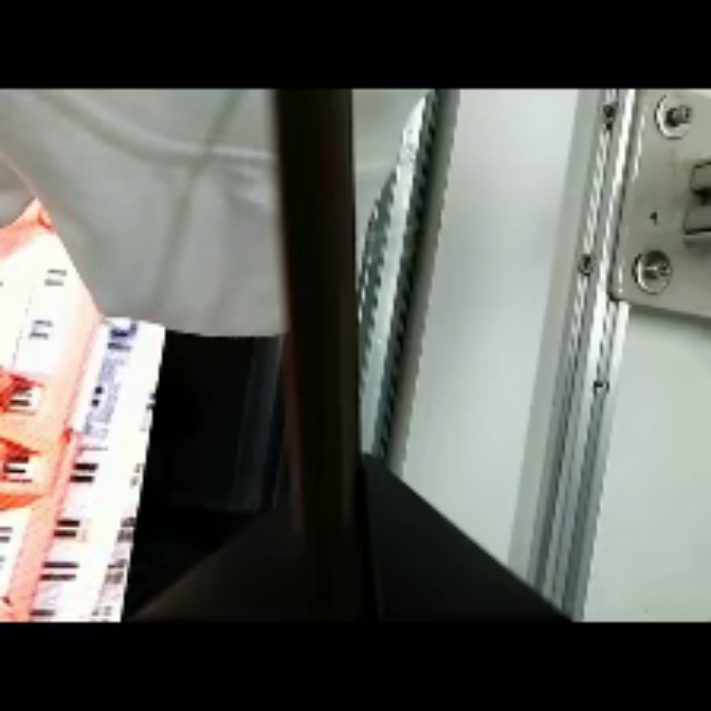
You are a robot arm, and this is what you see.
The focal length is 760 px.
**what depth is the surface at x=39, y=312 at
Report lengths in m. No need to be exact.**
0.27 m or so.

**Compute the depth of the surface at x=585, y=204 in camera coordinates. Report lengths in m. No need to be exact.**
Roughly 0.34 m from the viewpoint.

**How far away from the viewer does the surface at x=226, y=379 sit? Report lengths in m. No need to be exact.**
Depth: 0.29 m.

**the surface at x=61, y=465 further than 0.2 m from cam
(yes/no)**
Yes

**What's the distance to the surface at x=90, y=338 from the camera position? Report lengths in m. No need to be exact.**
It's roughly 0.28 m from the lens.

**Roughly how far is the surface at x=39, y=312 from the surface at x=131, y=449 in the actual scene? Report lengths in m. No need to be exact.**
roughly 0.06 m

